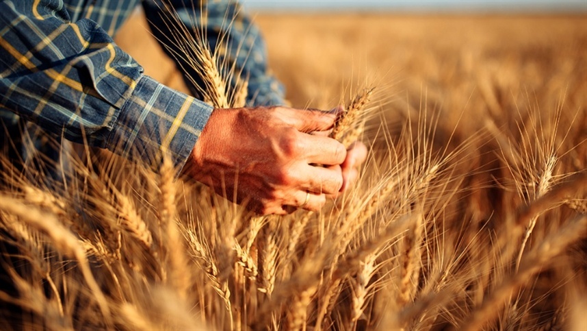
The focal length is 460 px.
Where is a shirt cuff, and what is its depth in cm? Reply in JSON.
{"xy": [158, 125], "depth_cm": 39.7}
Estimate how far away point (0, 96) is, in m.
0.379
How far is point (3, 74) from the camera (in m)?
0.381
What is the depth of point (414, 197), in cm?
42.7
